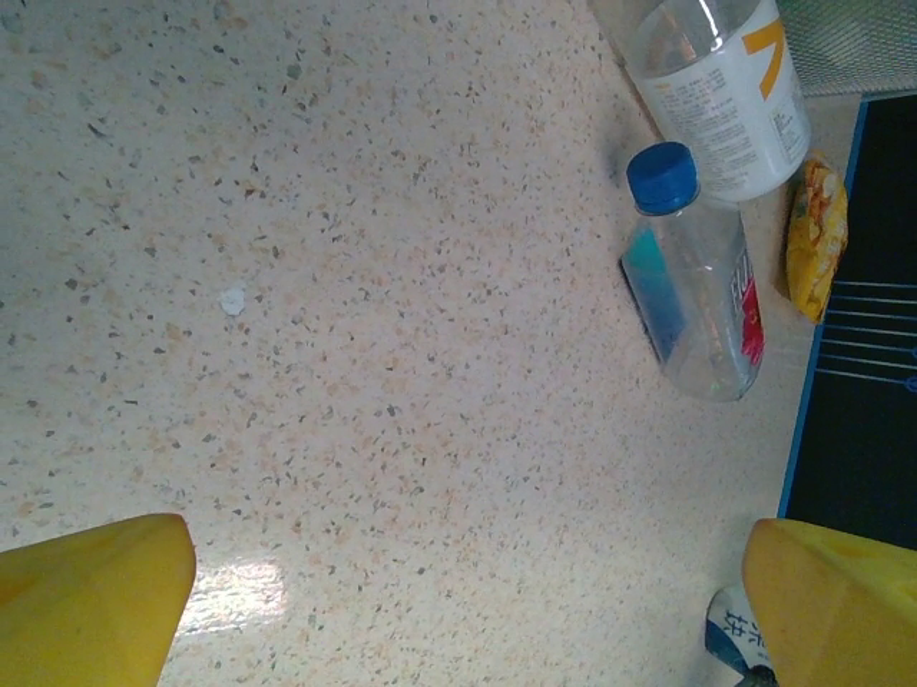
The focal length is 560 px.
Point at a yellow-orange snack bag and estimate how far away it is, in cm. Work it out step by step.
Pixel: (817, 242)
Endpoints: (805, 314), (828, 167)
Size in the image = sqrt((828 - 805)^2 + (314 - 167)^2) = 149 px
Real size: about 14.1 cm
Distance from the camera = focal length * real size / size in the image = 560 * 14.1 / 149 = 53.0 cm
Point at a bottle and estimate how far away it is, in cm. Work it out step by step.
Pixel: (685, 264)
Endpoints: (629, 286), (748, 260)
Size in the image = sqrt((748 - 629)^2 + (286 - 260)^2) = 122 px
Real size: about 6.1 cm
Distance from the camera = focal length * real size / size in the image = 560 * 6.1 / 122 = 28.0 cm
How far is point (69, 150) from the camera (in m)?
0.130
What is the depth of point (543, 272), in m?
0.263
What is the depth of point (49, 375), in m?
0.134
